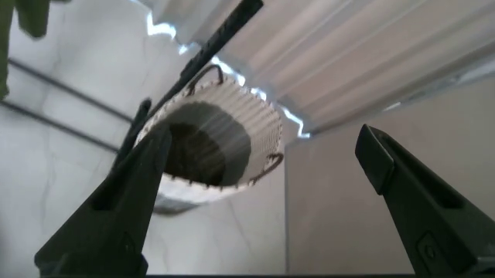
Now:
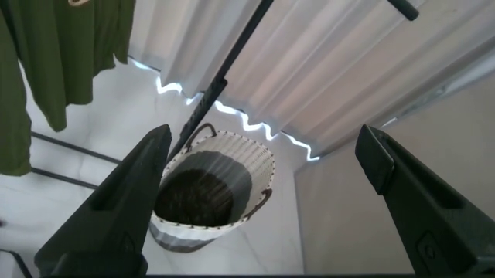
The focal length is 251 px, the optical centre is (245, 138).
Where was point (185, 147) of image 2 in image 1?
[187, 87]
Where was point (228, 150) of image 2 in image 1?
[230, 106]
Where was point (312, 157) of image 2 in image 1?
[303, 133]
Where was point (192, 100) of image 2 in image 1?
[185, 50]
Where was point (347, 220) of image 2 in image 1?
[339, 200]
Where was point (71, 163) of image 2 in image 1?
[34, 93]
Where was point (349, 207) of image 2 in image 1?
[343, 187]
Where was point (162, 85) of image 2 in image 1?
[154, 23]
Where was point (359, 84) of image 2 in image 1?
[370, 61]
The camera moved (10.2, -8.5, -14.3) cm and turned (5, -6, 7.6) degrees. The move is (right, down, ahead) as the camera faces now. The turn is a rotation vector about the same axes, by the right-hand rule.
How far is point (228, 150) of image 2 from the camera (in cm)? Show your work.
Same point in image 1: (230, 106)
Lens distortion: small
With the camera's turn undone = (230, 106) rotated by (-5, 6, -7.6) degrees = (254, 129)
Shift in x = 254 - 228 = 26 px
Pixels from centre = 254 - 245 = 9 px
Depth = (focal length * move right - pixels from centre * move ahead) / shift = (251 * 10.2 - 9 * (-14.3)) / 26 = (2560.2 - (-128.7)) / 26 = 2688.9 / 26 = 103.4 cm
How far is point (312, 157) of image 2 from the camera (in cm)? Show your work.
Same point in image 1: (303, 133)
Lens distortion: small
With the camera's turn undone = (303, 133) rotated by (-5, 6, -7.6) degrees = (332, 145)
Shift in x = 332 - 312 = 20 px
Pixels from centre = 332 - 245 = 87 px
Depth = (focal length * move right - pixels from centre * move ahead) / shift = (251 * 10.2 - 87 * (-14.3)) / 20 = (2560.2 - (-1244.1)) / 20 = 3804.3 / 20 = 190.2 cm
